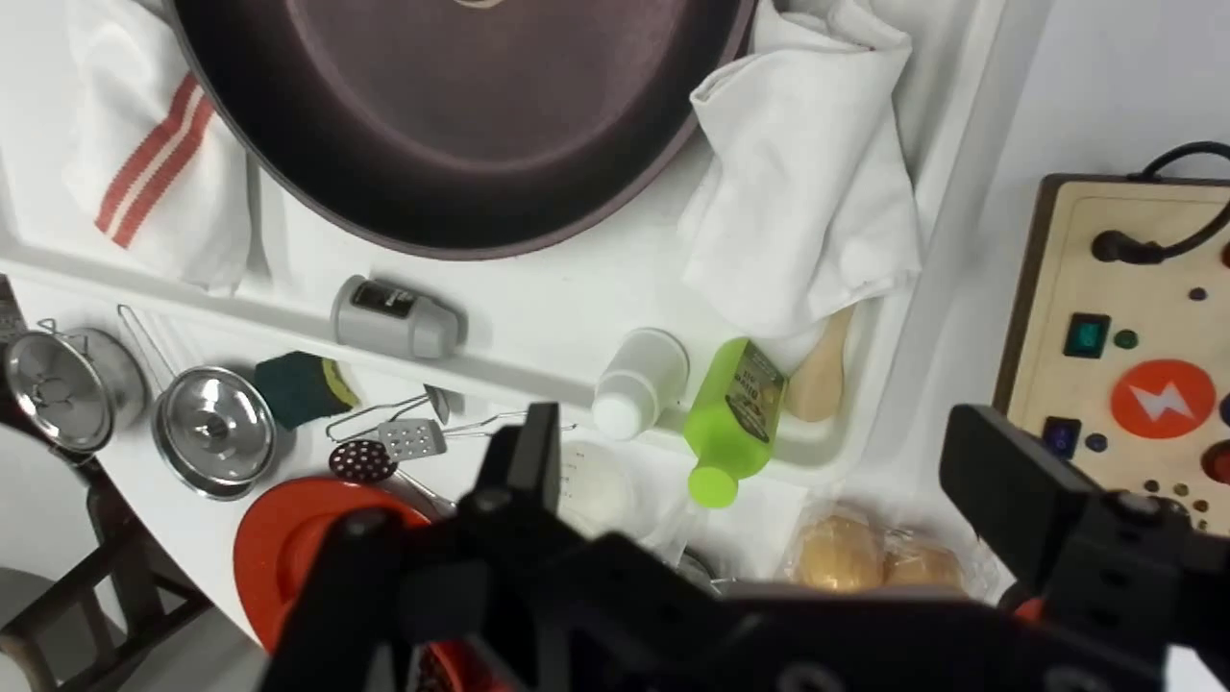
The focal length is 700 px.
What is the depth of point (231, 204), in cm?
44.6
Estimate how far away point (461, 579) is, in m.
0.097
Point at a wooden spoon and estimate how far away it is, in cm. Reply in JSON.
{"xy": [822, 375], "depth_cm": 39.1}
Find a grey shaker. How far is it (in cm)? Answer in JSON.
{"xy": [395, 316], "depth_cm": 42.9}
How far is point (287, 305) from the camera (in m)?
0.491
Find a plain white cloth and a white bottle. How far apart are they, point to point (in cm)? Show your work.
Plain white cloth: pixel (802, 162), depth ≈ 30.0 cm
White bottle: pixel (641, 380), depth ≈ 37.8 cm
Difference across the image ≈ 11.6 cm
Depth difference = 37.8 − 30.0 = 7.8 cm
Straight-line distance = √(difference across the image² + depth difference²) = √(11.6² + 7.8²) = 14.0 cm
